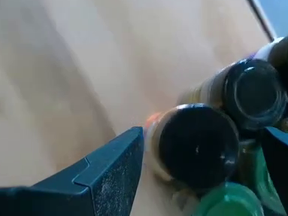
Wider than 0.7in? I mean the black lid at 195,143. (yes/no)
yes
I want to know how far the black lid at 195,143 is from the camera. Report lengths in inches. No need to be exact.
Estimated at 5in.
